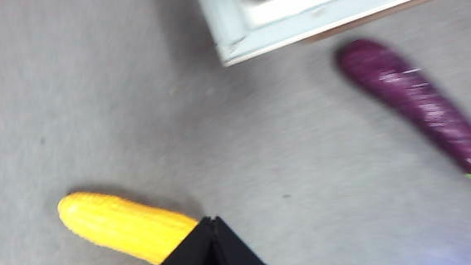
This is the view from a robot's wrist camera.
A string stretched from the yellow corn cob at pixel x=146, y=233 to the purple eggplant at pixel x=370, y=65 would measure 9.1 inches.
